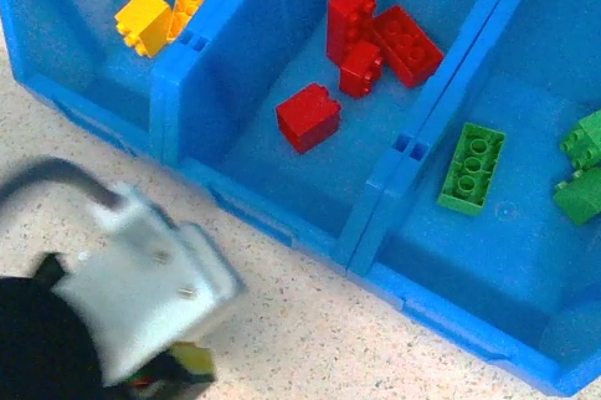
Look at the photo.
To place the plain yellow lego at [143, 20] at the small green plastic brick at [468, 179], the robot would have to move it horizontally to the right in the image.
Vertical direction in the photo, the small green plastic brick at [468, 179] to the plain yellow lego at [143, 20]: up.
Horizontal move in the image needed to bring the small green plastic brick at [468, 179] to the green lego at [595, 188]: right.
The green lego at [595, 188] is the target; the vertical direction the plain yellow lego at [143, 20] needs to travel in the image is down.
